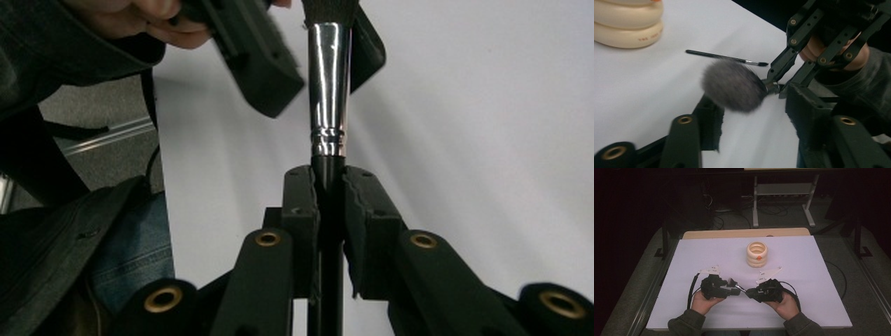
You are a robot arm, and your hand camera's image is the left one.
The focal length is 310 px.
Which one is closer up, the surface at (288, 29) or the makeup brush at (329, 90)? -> I'd say the makeup brush at (329, 90).
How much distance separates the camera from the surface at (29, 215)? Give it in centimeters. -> Estimated at 31.7cm.
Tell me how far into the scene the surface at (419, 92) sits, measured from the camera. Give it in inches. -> It's about 9.8in away.
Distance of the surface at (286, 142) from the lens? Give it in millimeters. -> That's 239mm.
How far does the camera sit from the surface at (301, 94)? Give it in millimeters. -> 264mm or so.
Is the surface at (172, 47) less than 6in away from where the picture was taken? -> no
